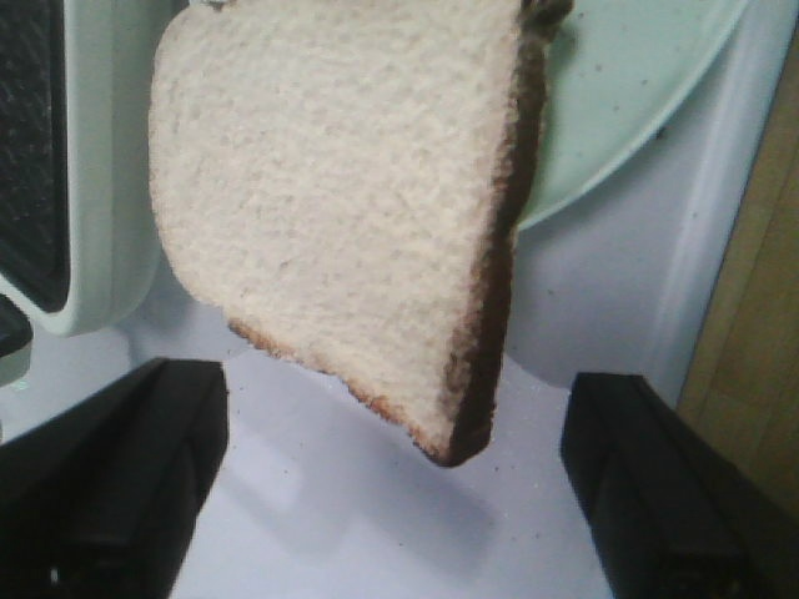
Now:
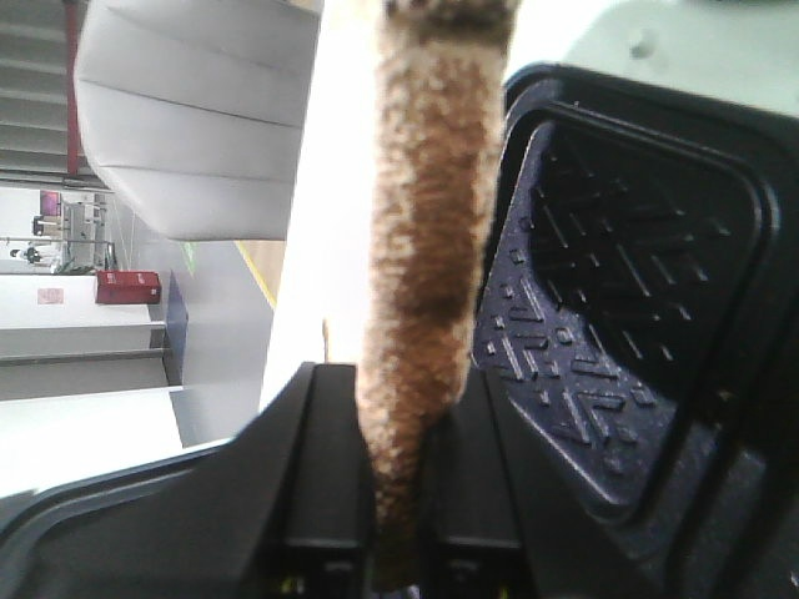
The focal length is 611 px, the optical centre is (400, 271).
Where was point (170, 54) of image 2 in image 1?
out of view
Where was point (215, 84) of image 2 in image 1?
out of view
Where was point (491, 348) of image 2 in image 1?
out of view
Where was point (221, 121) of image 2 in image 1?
out of view
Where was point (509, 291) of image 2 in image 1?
out of view
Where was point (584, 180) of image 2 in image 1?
out of view
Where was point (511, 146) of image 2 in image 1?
out of view
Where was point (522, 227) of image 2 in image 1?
out of view
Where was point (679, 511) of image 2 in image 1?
out of view
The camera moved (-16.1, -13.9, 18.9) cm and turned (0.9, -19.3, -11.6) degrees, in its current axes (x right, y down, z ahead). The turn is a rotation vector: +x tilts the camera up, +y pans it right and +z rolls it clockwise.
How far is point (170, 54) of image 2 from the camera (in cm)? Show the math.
In image 1: out of view, so can't triangulate
Depth ≈ 112.4 cm
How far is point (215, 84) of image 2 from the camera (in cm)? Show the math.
In image 1: out of view, so can't triangulate
Depth ≈ 117.6 cm
